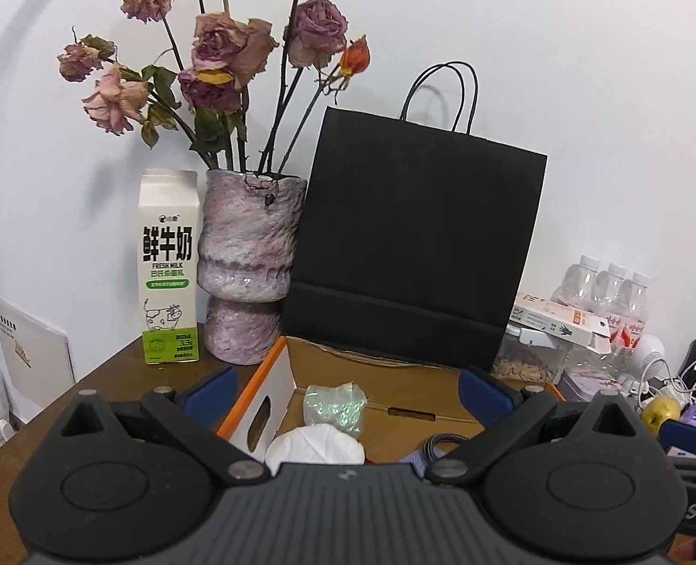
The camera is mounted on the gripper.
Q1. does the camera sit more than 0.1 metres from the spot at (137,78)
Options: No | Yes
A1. Yes

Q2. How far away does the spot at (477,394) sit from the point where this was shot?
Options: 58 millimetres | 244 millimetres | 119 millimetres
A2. 119 millimetres

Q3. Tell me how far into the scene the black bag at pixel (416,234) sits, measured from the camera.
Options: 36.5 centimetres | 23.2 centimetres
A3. 36.5 centimetres

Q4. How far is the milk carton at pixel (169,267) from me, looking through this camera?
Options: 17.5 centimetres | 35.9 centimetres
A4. 35.9 centimetres

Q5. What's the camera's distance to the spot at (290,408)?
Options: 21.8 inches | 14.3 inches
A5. 14.3 inches

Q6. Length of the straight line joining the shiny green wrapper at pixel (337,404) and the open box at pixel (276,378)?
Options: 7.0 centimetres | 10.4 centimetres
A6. 7.0 centimetres

